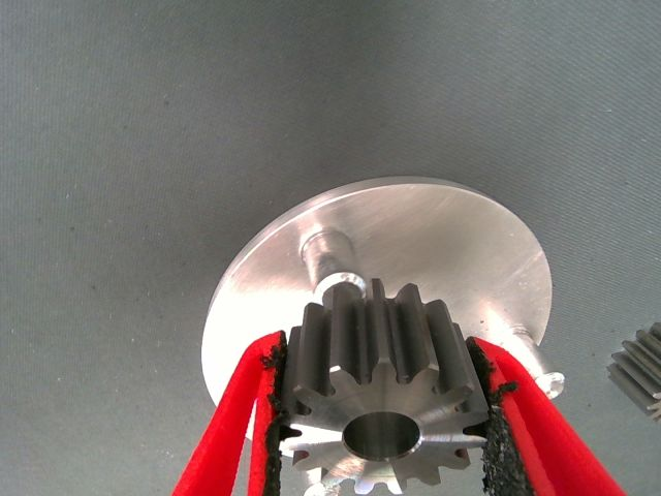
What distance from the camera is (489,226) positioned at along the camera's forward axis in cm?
13.6

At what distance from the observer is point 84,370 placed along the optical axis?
14.1 centimetres

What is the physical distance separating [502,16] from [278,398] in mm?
115

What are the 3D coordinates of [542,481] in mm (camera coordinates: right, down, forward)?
(32, 35, 61)

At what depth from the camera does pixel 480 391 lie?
0.078 metres

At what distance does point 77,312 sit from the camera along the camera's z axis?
129 millimetres

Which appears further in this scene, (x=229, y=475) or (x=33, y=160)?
(x=33, y=160)

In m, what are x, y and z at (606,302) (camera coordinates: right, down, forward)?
(0.119, 0.022, 0.176)

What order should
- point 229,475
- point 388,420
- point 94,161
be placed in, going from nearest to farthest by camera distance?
point 229,475 → point 388,420 → point 94,161

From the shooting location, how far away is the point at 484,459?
0.082m

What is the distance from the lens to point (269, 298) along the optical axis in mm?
136

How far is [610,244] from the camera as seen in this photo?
15.9 cm

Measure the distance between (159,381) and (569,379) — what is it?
7.45 inches

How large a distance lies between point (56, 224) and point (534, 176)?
0.152 meters

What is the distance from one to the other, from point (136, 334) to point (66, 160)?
0.201 ft

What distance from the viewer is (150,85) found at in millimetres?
102

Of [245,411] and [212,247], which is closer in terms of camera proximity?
[245,411]

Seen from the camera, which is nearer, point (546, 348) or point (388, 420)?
point (388, 420)

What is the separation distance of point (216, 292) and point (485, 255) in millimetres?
94

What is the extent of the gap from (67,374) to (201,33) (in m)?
0.122

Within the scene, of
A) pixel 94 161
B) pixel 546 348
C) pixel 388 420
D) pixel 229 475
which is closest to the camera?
pixel 229 475

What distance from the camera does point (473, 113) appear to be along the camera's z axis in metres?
0.123

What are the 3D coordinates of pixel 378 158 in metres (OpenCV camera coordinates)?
(0.013, -0.029, 0.124)
